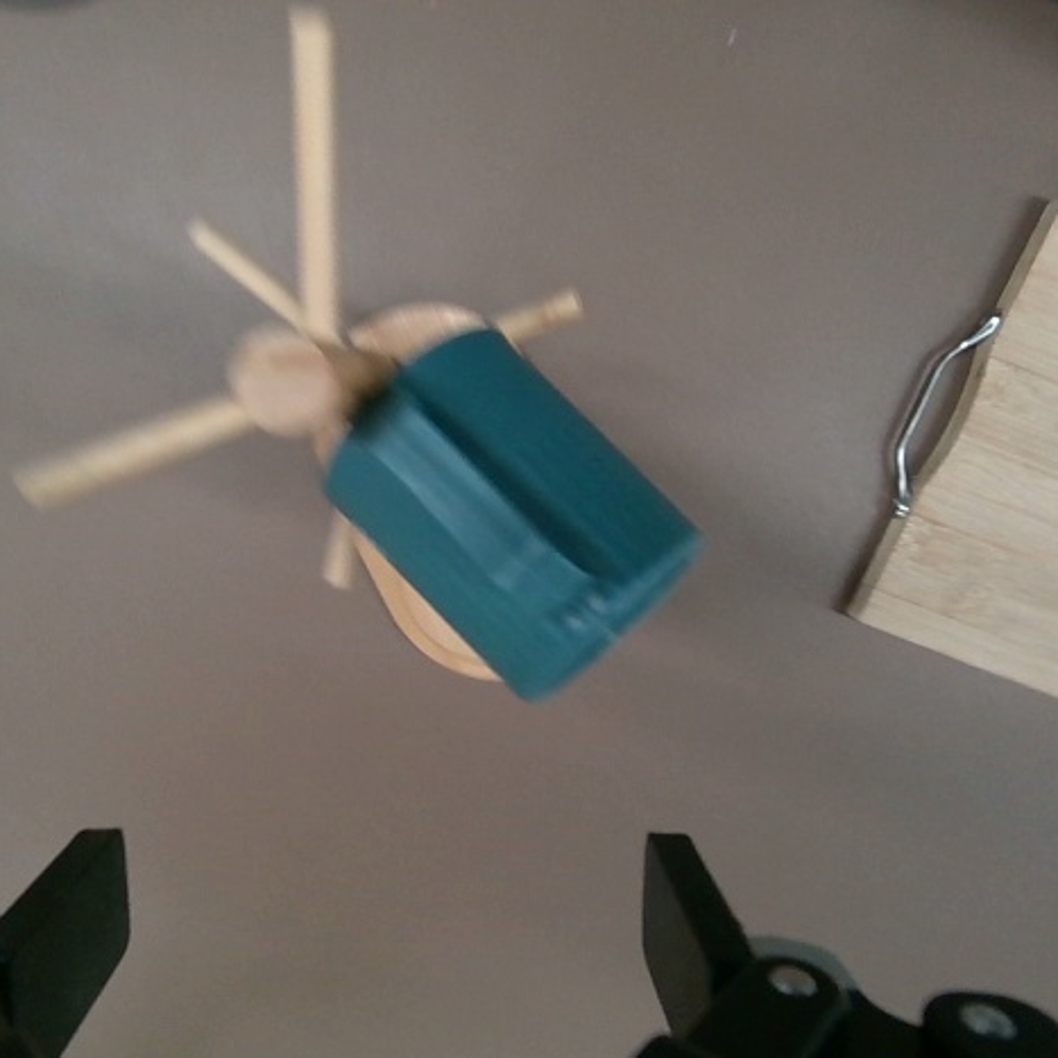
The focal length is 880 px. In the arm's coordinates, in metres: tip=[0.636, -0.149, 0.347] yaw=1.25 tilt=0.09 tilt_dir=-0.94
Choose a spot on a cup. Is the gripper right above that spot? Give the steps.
Cup: at (515, 513)
Where the gripper would land: (454, 563)
Offset right in the picture ≈ 0.028 m
Offset up in the picture ≈ 0.060 m
Picture right, in the arm's axes = (cos(yaw), sin(yaw)) = (cos(1.25), sin(1.25)) = (0.315, 0.949)
Picture up, in the arm's axes = (-sin(yaw), cos(yaw)) = (-0.949, 0.315)
Move = offset right × picture right + offset up × picture up = 0.028 × (0.315, 0.949) + 0.060 × (-0.949, 0.315) = (-0.048, 0.045) m
New position = tip + move = (0.636, -0.149) + (-0.048, 0.045) = (0.588, -0.104) m
Length of the move = √((-0.048)² + 0.045²) = 0.066 m
Lined up (within 0.02 m)? 0.066 ≥ 0.02, so no
